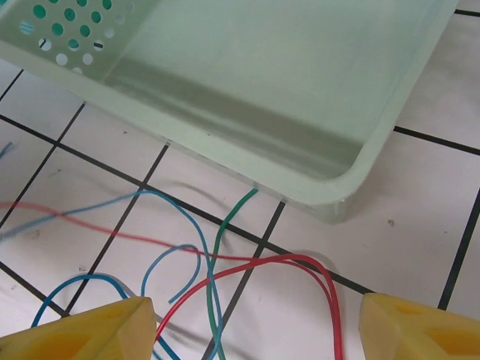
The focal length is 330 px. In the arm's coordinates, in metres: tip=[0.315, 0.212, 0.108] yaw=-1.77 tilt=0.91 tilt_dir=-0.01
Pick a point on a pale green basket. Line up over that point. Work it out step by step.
Pale green basket: pixel (281, 86)
Spot straight below the gripper: (298, 324)
Error right in the picture ≈ 0.001 m
Error up in the picture ≈ 0.157 m
Picture right, in the arm's axes = (cos(yaw), sin(yaw)) = (cos(-1.77), sin(-1.77)) = (-0.198, -0.980)
Picture up, in the arm's axes = (-sin(yaw), cos(yaw)) = (0.980, -0.198)
Move = error right × picture right + error up × picture up = 0.001 × (-0.198, -0.980) + 0.157 × (0.980, -0.198) = (0.154, -0.032) m
Target = tip + move = (0.315, 0.212) + (0.154, -0.032) = (0.469, 0.180) m
Length of the move = √(0.154² + (-0.032)²) = 0.157 m
Lined up already (within 0.02 m)? 0.157 ≥ 0.02, so no
